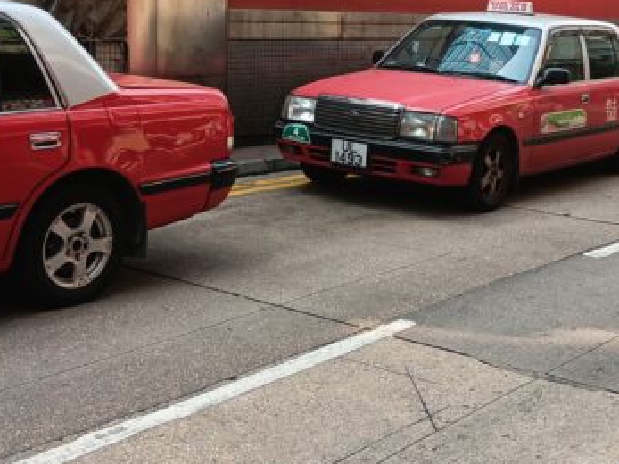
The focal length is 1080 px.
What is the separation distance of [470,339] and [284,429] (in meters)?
1.48

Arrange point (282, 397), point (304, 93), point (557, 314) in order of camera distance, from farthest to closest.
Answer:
1. point (304, 93)
2. point (557, 314)
3. point (282, 397)

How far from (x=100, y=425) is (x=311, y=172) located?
17.4 feet

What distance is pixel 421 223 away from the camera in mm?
8341

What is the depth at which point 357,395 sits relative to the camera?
4.75 metres

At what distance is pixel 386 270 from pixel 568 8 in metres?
13.2

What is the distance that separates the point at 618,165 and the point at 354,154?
368cm

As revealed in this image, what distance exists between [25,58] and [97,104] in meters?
0.45

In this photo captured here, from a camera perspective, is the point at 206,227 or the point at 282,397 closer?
the point at 282,397

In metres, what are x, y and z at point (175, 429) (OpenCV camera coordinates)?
(-0.52, 0.77, 4.38)

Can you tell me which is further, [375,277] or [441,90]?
[441,90]

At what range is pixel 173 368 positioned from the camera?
5.08 m

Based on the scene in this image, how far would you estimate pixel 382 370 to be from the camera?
16.6ft

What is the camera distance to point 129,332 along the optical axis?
5597 mm

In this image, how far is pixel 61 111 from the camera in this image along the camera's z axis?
18.6 feet

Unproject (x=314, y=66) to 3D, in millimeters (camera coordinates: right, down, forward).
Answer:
(70, -2063, 13432)

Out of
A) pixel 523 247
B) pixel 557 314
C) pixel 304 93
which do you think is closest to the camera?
pixel 557 314

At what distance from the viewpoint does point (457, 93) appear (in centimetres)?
856

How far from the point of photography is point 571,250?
298 inches

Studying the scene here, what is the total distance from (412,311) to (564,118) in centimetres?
413

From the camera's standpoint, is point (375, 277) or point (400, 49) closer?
point (375, 277)

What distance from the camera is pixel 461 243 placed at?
7.71m

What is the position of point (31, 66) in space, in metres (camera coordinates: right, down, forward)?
(-1.43, -0.86, 5.65)
